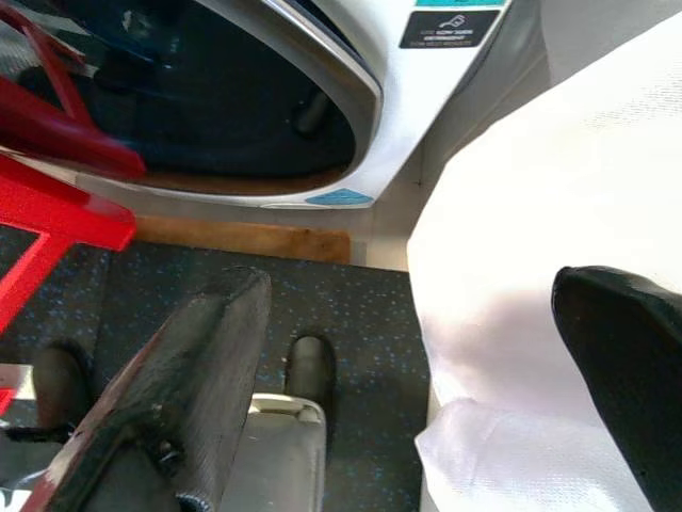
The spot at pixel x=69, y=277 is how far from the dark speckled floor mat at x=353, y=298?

roughly 41.7 centimetres

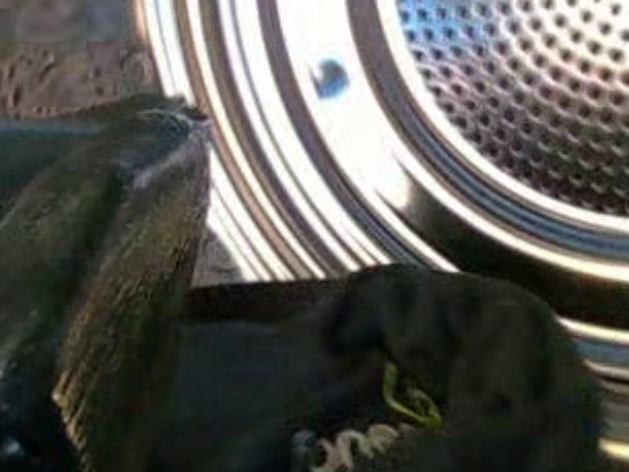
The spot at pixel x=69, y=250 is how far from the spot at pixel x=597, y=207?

roughly 47.6 centimetres

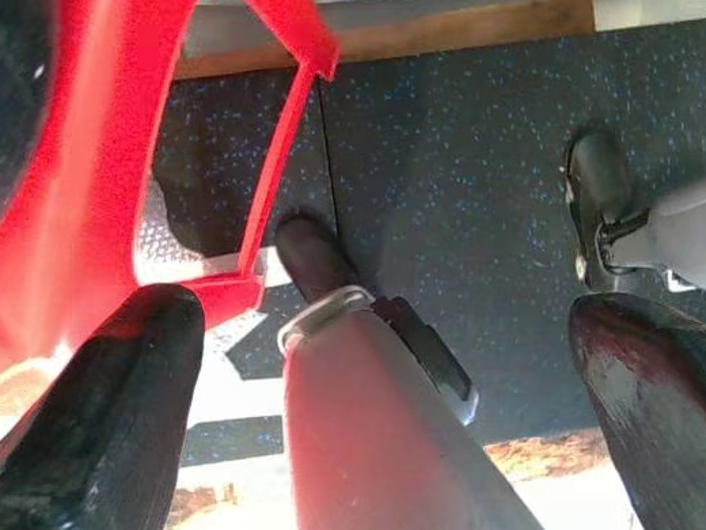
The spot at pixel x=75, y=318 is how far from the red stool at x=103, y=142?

roughly 7.8 centimetres

